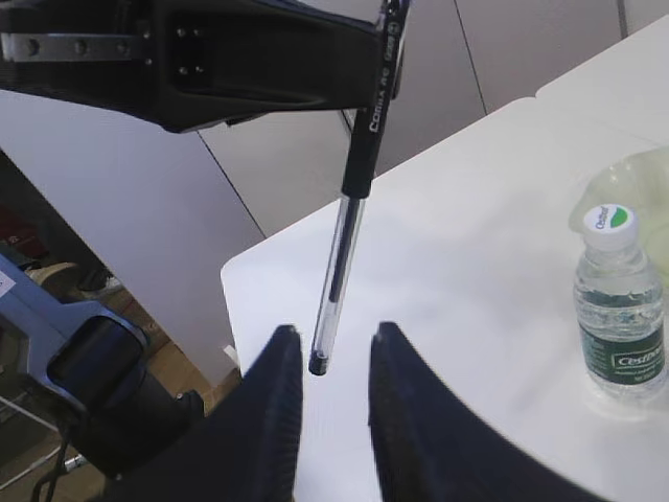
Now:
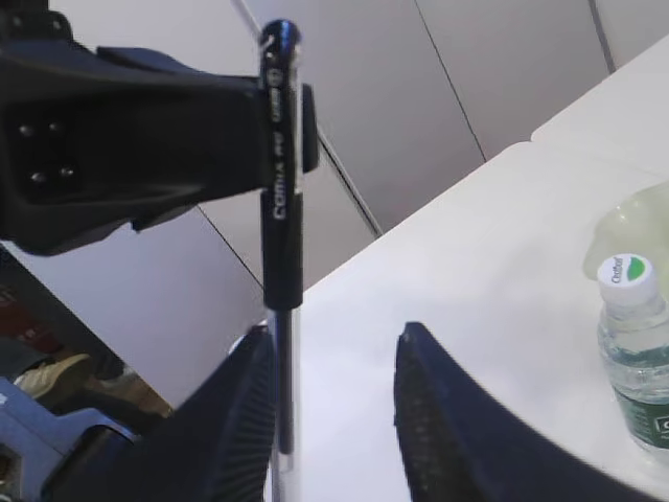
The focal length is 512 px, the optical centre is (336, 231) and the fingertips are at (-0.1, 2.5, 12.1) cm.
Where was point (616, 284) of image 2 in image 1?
[599, 230]
